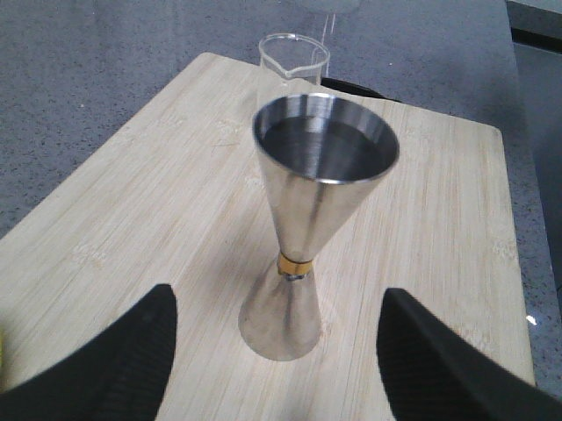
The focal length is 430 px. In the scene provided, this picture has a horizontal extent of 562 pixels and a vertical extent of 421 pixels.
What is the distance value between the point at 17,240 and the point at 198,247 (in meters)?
0.092

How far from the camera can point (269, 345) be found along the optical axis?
195mm

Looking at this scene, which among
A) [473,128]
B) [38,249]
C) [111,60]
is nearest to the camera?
[38,249]

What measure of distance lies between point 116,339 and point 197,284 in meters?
0.142

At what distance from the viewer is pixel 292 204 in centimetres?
13.2

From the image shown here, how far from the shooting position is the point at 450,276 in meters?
0.247

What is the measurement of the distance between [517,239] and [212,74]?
0.272m

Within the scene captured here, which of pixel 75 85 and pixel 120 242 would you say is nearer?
pixel 120 242

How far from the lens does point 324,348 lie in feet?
0.676

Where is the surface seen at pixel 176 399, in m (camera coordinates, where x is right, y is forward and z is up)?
(-0.043, 0.181, -0.085)

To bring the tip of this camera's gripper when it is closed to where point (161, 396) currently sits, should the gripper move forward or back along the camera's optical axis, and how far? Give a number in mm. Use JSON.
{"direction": "back", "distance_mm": 17}

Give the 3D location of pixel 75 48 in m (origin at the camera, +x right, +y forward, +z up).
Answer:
(-0.194, 0.413, 0.137)

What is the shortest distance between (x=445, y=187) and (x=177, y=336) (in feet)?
0.675

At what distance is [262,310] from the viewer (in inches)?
7.56

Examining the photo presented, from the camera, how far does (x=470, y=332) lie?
0.222 meters

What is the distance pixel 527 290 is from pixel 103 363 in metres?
0.269

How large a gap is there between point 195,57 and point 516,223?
1.055 feet

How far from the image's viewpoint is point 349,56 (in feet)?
1.570

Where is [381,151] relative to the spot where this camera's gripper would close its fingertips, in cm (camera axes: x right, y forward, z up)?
(3.3, 2.4, 4.7)

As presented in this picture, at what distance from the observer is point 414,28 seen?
1.847 ft

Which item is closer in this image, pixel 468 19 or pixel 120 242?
pixel 120 242

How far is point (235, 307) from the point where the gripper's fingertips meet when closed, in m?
0.105

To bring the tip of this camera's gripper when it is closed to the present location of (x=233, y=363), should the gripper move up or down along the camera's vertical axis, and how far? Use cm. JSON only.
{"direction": "down", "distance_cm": 4.4}

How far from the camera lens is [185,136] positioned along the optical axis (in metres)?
0.310

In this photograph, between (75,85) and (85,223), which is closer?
(85,223)

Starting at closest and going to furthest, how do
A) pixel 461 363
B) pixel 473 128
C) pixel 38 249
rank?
pixel 461 363
pixel 38 249
pixel 473 128

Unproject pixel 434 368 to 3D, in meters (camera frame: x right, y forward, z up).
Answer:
(0.028, 0.082, -0.033)
